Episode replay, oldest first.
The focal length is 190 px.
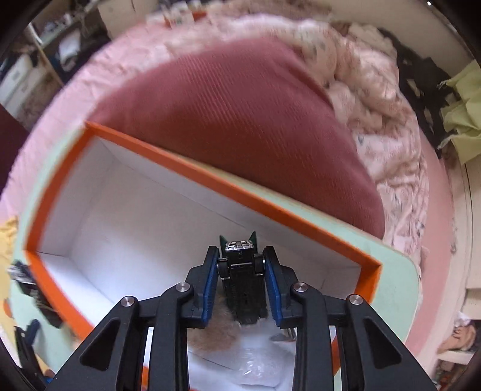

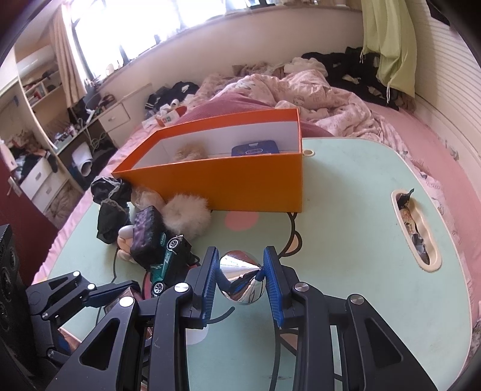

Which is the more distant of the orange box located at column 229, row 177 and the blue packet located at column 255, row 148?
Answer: The blue packet is the farther one.
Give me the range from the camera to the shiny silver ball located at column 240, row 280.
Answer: 102 millimetres.
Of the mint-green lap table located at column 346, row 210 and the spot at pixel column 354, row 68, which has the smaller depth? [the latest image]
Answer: The mint-green lap table located at column 346, row 210, by the look of it.
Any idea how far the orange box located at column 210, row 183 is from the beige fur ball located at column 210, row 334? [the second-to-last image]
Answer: Best guess: 121 millimetres.
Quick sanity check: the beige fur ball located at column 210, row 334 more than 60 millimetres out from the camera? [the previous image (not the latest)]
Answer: Yes
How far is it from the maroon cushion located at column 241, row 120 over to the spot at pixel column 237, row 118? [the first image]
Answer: Looks like 4 millimetres.
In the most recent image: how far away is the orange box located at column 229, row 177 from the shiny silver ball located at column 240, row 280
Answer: Around 93 millimetres.
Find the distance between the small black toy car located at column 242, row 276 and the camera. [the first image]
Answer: The depth is 110 millimetres.
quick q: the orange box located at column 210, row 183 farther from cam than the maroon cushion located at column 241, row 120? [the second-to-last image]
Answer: No
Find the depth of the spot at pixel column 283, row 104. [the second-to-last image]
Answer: Looks like 163 millimetres.
